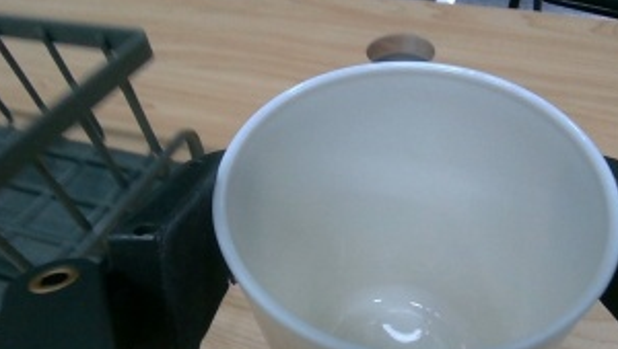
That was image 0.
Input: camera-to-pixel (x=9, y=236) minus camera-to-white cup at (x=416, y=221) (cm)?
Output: ~6.5 cm.
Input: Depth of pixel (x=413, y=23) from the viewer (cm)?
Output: ~34.4 cm.
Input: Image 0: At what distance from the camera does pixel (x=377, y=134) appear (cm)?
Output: ~11.4 cm.
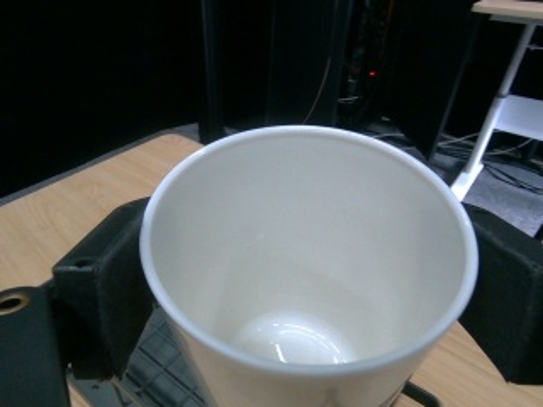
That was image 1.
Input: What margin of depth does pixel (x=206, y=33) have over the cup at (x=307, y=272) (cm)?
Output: ~123.3 cm.
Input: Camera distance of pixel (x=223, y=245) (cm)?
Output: ~12.1 cm.
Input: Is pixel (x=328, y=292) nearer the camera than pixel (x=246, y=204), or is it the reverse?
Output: Pixel (x=246, y=204).
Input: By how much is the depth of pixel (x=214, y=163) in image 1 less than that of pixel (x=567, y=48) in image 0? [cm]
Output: 19.8 cm.
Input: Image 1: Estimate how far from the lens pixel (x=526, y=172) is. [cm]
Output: ~177.2 cm.
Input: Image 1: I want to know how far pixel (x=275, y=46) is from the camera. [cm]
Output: ~143.5 cm.
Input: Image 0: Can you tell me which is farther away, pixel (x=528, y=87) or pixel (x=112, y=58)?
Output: Pixel (x=528, y=87).
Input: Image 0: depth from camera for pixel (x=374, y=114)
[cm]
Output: ~10.9 cm.
